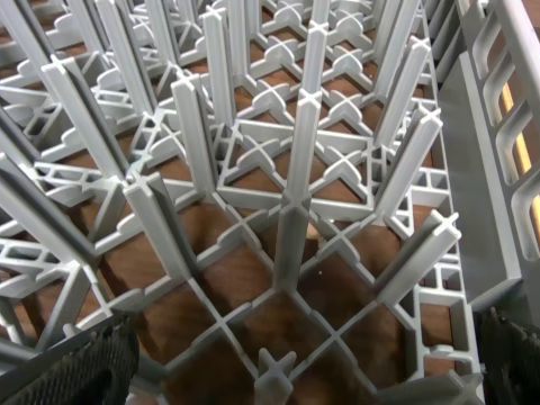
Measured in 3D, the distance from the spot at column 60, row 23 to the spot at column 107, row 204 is 6.4 inches.
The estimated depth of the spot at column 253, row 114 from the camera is 10.0 inches.
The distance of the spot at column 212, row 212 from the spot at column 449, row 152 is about 6.2 inches.
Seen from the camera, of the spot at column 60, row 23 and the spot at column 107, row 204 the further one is the spot at column 60, row 23.
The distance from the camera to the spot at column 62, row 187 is 8.4 inches.
